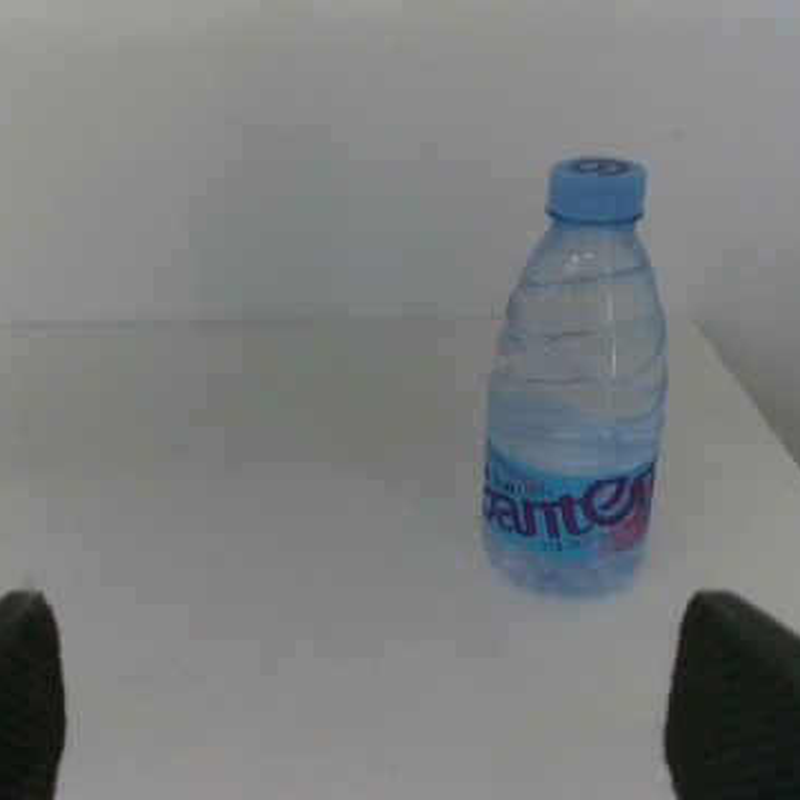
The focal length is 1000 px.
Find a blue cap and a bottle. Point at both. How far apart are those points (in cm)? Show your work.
Blue cap: pixel (596, 185), depth ≈ 33.5 cm
Bottle: pixel (583, 370), depth ≈ 35.9 cm
Difference in the image plane ≈ 6.1 cm
Depth difference = 35.9 - 33.5 = 2.4 cm
Distance = √(difference in the image plane² + depth difference²) = √(6.1² + 2.4²) = 6.6 cm
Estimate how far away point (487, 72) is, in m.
0.568
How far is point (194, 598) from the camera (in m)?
0.404
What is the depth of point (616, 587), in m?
0.402
